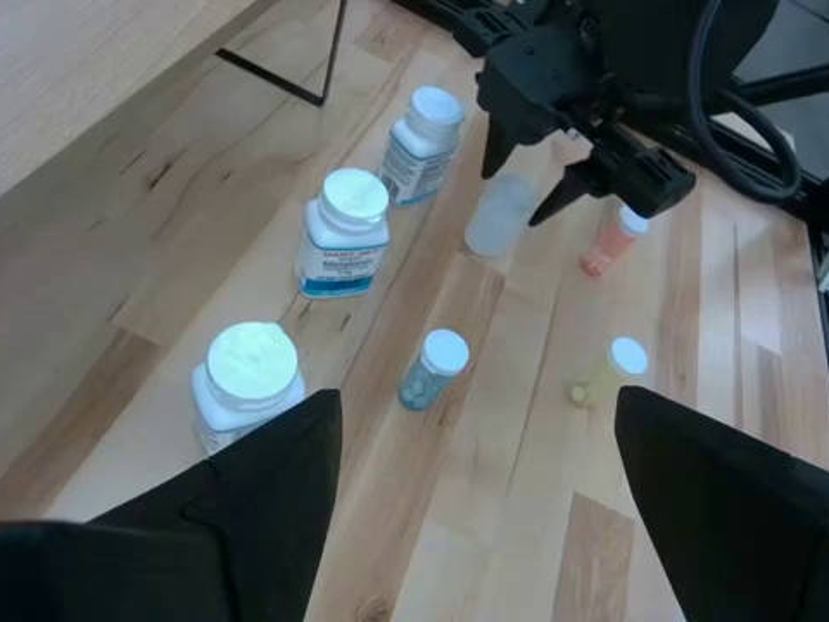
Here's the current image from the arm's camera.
Operator: Along the line the hand is pointing, how far ahead of the fingertips does the white cap at (x=444, y=355) lie, in centimetres?
Robot: Approx. 19.1 cm.
Operator: How far do I shift left or right to line up with the small bottle at (x=420, y=147), in centimetres?
Robot: Left 1.7 cm.
Operator: Estimate depth: the small bottle at (x=420, y=147). (Unit: centimetres)
Robot: Approx. 40.2 cm.
